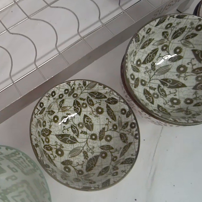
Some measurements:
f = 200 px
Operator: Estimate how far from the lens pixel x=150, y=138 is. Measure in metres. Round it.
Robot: 0.30
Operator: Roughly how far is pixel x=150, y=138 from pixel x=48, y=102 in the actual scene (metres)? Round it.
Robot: 0.15
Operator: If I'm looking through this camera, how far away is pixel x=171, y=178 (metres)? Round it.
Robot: 0.29
